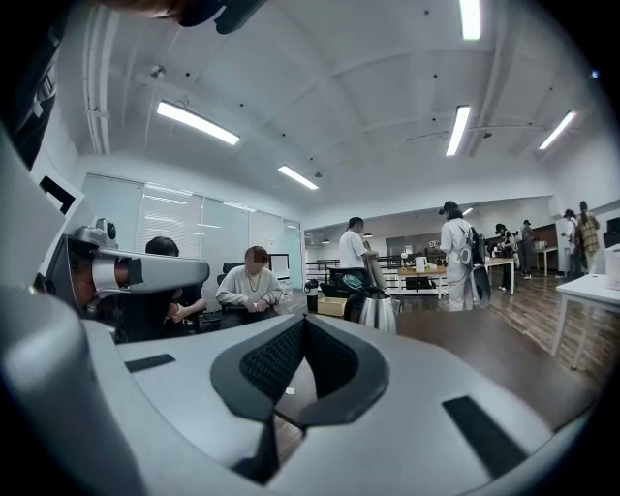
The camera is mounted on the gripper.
Can you estimate how far the point at x=366, y=157 is from the point at x=195, y=170?
(a) 1.5 ft
(b) 13.2 ft
(c) 3.2 ft
(d) 6.4 ft
Answer:
b
Which has the larger distance to the camera, the point at x=366, y=157 or the point at x=294, y=291?
(a) the point at x=294, y=291
(b) the point at x=366, y=157
Answer:
a
What's the depth of the point at x=417, y=133 in this frame?
(a) 7.6 ft
(b) 4.0 ft
(c) 2.1 ft
Answer:
a
